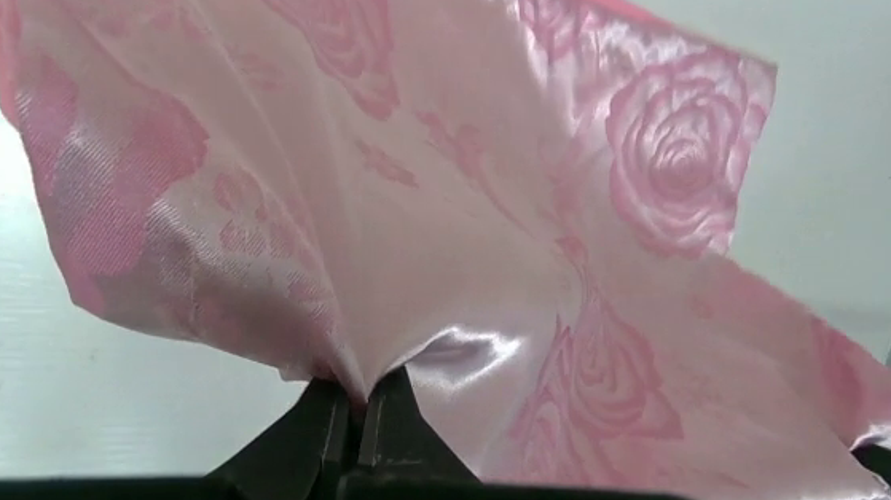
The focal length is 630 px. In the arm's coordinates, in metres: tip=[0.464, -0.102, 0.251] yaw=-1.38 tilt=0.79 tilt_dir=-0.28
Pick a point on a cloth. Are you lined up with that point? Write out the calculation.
Cloth: at (483, 187)
Where the gripper would land if lowered vertically: (215, 262)
Gap right in the picture ≈ 0.165 m
Gap up in the picture ≈ 0.039 m
Picture right, in the arm's axes = (cos(yaw), sin(yaw)) = (cos(-1.38), sin(-1.38)) = (0.190, -0.982)
Picture up, in the arm's axes = (-sin(yaw), cos(yaw)) = (0.982, 0.190)
Move = gap right × picture right + gap up × picture up = 0.165 × (0.190, -0.982) + 0.039 × (0.982, 0.190) = (0.070, -0.155) m
Goal = tip + move = (0.464, -0.102) + (0.070, -0.155) = (0.534, -0.257) m
Length of the move = √(0.070² + (-0.155)²) = 0.170 m
Lined up (within 0.02 m)? 0.170 ≥ 0.02, so no
